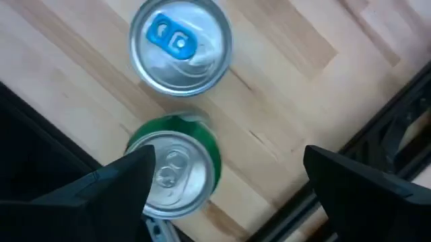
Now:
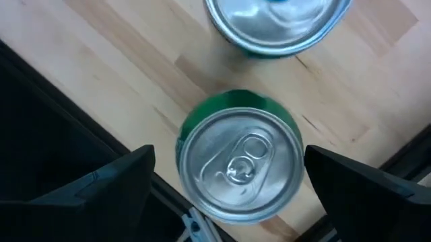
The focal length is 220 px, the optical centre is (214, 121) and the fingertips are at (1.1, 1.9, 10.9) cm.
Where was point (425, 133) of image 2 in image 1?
[349, 145]
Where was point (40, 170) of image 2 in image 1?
[12, 182]
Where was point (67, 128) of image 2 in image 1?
[41, 143]
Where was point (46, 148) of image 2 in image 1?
[19, 162]
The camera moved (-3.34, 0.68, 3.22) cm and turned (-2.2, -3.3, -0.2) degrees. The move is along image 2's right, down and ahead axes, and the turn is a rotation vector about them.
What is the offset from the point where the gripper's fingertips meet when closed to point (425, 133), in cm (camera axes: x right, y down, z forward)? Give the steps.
Match in image 1: (349, 145)
Lens distortion: small
Without the rotation = (349, 145) rotated by (2.2, 3.3, 0.2) degrees = (366, 138)
Disparity in x = 366 - 425 = -59 px
Pixels from centre = 366 - 214 = 152 px
Depth = (focal length * move right - pixels from centre * move ahead) / disparity = (220 * (-3.34) - 152 * 3.22) / (-59) = (-734.8 - 489.44) / (-59) = -1224.24 / (-59) = 20.7 cm
Right of the camera ~ 20.2 cm
Down from the camera ~ 1.1 cm
From the fingertips = (right, down, depth) - fingertips = (20.2, 1.1, 20.7) - (1.1, 1.9, 10.9) = (19.1, -0.8, 9.8) cm
Between the fingers? no
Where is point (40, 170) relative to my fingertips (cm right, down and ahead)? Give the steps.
Match in image 1: (12, 182)
Lens distortion: small
Without the rotation = (12, 182) rotated by (2.2, 3.3, 0.2) degrees = (36, 170)
Disparity in x = 36 - 40 = -4 px, too small to triangulate
Depth ~ 24.7 cm
Right of the camera ~ -19.9 cm
Down from the camera ~ 5.6 cm
From the fingertips = (right, down, depth) - fingertips = (-19.9, 5.6, 24.7) - (1.1, 1.9, 10.9) = (-21.0, 3.7, 13.8) cm
Between the fingers? no
